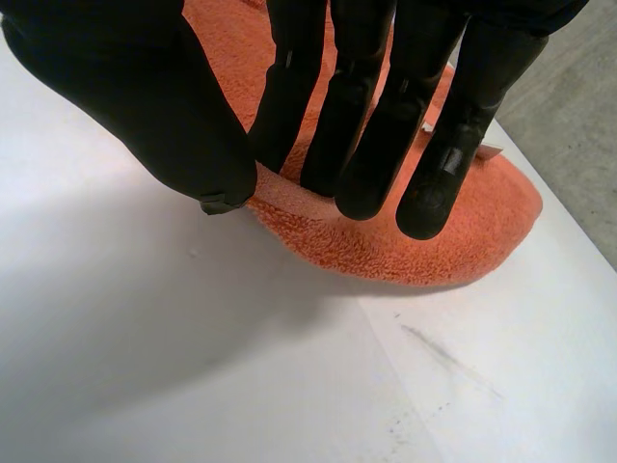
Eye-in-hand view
Depth comparison between the spot at pixel (455,292) and the spot at pixel (272,419): which is farther?
The spot at pixel (455,292)
The spot at pixel (19,199) closer than the spot at pixel (524,304)? (yes/no)
Yes
Can you estimate how far the spot at pixel (272,419) is from the spot at pixel (26,381)?
0.078 m
The spot at pixel (421,211) — depth?
0.114 m
Could you work out the distance between the spot at pixel (17,323) and the spot at pixel (524,304)?
0.327 m
